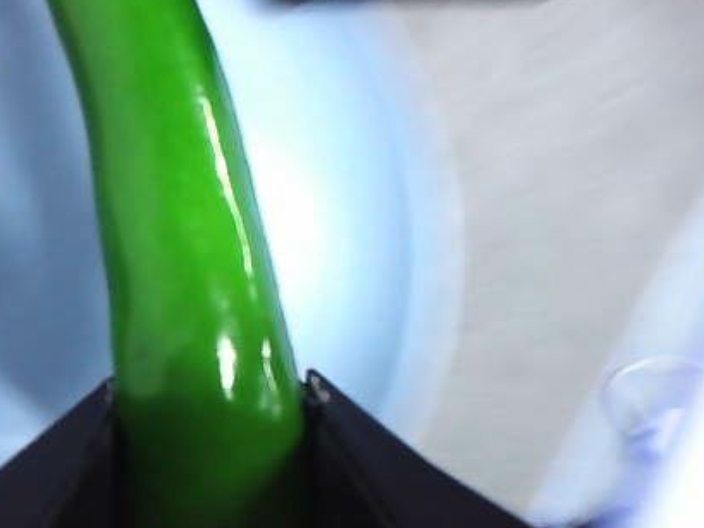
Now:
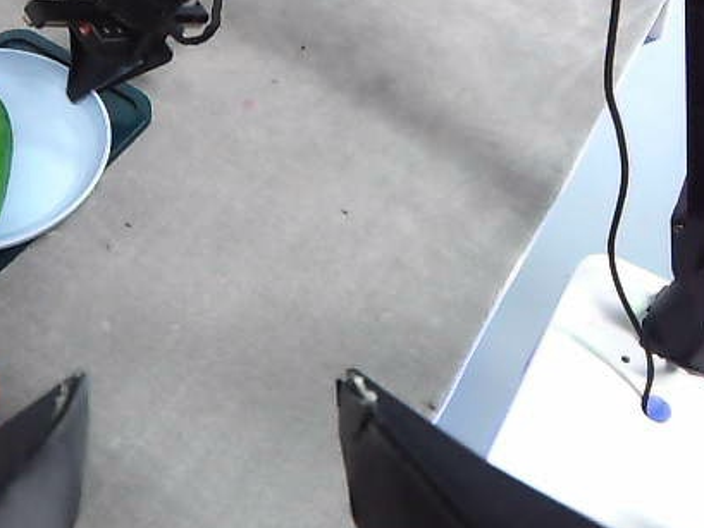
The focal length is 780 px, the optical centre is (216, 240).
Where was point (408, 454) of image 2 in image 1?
on the gripper
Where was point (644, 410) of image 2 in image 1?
out of view
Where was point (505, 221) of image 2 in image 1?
[666, 176]
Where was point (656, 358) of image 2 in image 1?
out of view
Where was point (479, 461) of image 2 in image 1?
on the gripper
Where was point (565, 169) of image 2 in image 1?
out of view
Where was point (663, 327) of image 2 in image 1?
out of view
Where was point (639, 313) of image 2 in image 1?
out of view
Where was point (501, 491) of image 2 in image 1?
on the gripper
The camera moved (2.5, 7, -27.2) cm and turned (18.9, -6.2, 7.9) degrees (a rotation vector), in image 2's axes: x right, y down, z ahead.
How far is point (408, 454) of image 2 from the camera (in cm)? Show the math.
Match in image 1: it moves with the camera, so can't triangulate
Estimated depth ≈ 9.8 cm
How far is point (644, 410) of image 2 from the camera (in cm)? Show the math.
Match in image 1: out of view, so can't triangulate
Estimated depth ≈ 51.4 cm
